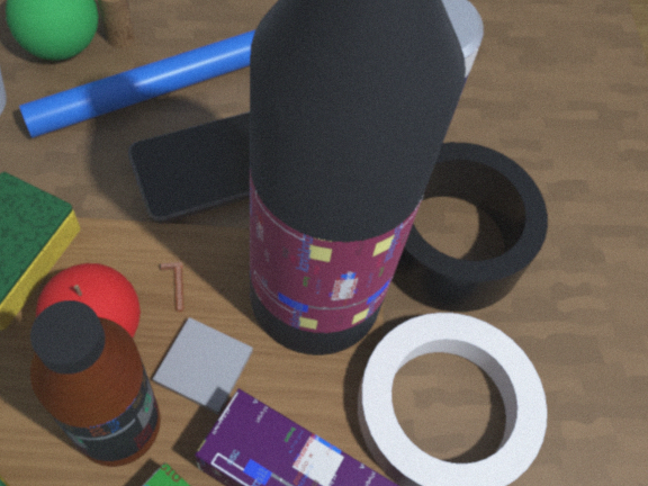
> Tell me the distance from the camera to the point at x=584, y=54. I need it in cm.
~64.1 cm
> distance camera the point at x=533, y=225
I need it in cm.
~50.1 cm
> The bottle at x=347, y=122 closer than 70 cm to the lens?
yes
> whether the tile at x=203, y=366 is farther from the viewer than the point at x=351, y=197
yes
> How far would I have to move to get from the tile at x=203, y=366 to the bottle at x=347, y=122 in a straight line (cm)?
~24.3 cm
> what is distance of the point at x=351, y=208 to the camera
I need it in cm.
~33.4 cm
